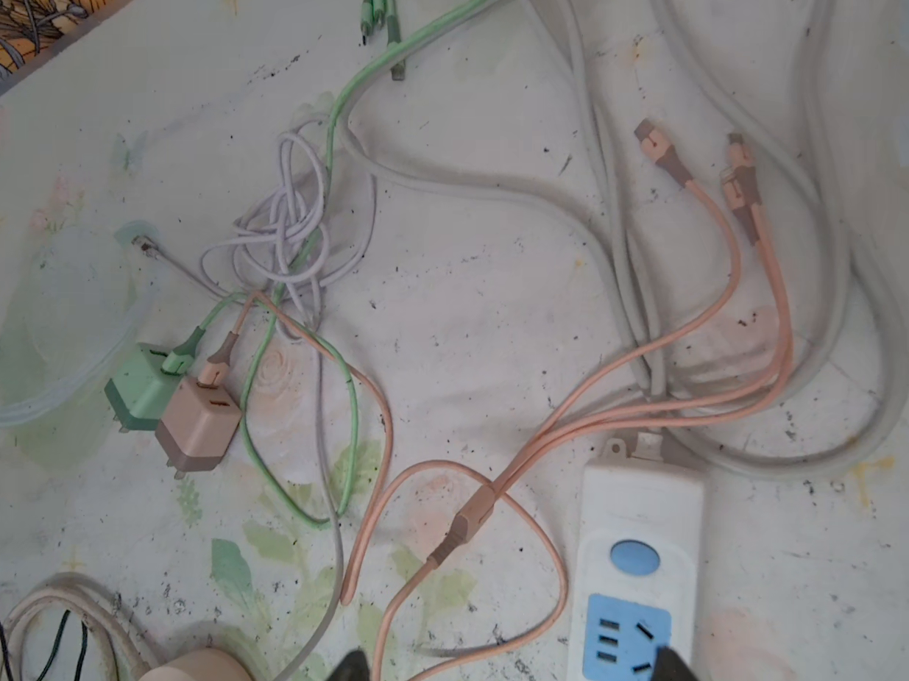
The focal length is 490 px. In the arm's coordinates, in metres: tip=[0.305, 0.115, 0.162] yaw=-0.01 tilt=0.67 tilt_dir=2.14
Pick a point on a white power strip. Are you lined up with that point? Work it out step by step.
White power strip: pixel (639, 615)
Spot straight below the gripper: (621, 544)
Gap right in the picture ≈ 0.007 m
Gap up in the picture ≈ -0.026 m
Picture right, in the arm's axes = (cos(yaw), sin(yaw)) = (cos(-0.01), sin(-0.01)) = (1.000, -0.010)
Picture up, in the arm's axes = (-sin(yaw), cos(yaw)) = (0.010, 1.000)
Move = gap right × picture right + gap up × picture up = 0.007 × (1.000, -0.010) + (-0.026) × (0.010, 1.000) = (0.007, -0.026) m
New position = tip + move = (0.305, 0.115) + (0.007, -0.026) = (0.312, 0.089) m
Distance to move = √(0.007² + (-0.026)²) = 0.027 m
Lined up (within 0.02 m)? 0.027 ≥ 0.02, so no
